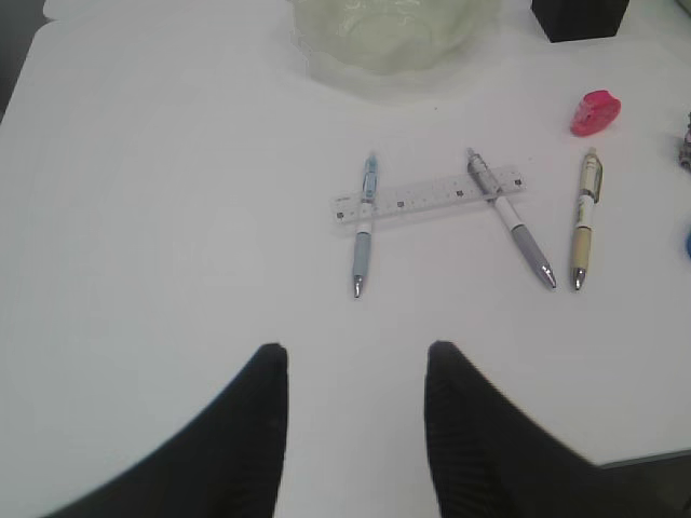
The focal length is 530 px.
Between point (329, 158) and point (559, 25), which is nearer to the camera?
point (329, 158)

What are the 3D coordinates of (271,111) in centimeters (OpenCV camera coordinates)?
(-7.4, -12.8, 52.2)

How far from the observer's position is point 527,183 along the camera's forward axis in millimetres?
453

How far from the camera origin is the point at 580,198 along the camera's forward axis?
431 mm

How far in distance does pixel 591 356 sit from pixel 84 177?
436 mm

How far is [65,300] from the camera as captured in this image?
0.401 meters

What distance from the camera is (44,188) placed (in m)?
0.471

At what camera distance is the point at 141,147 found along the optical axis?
1.633 feet

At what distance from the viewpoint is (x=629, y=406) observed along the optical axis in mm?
338

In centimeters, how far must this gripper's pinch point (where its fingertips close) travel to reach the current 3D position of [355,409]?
23.5

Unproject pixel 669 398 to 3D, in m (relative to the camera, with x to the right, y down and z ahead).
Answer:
(0.205, 0.100, 0.339)

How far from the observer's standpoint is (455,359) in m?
0.107

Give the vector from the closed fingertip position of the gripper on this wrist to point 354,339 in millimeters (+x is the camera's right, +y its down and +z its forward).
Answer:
(4, 37, 251)

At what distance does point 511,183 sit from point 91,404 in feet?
1.152

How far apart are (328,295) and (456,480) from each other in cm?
30.2

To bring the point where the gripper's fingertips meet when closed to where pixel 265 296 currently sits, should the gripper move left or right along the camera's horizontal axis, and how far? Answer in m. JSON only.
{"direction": "left", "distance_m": 0.063}

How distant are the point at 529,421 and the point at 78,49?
65.6 centimetres

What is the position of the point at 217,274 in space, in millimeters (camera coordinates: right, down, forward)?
(-99, 25, 409)

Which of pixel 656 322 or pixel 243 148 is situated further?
pixel 243 148

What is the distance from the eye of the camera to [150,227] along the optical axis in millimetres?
440

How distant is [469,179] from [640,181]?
142 millimetres

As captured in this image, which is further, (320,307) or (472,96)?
(472,96)

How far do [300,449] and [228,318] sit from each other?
0.354 ft

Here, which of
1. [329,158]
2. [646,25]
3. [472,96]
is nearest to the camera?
[329,158]

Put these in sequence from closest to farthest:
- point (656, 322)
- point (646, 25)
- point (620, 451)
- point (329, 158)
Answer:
point (620, 451)
point (656, 322)
point (329, 158)
point (646, 25)

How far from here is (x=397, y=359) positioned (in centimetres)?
36.2

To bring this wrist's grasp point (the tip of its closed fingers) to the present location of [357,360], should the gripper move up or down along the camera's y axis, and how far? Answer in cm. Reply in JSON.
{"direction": "down", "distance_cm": 5.0}
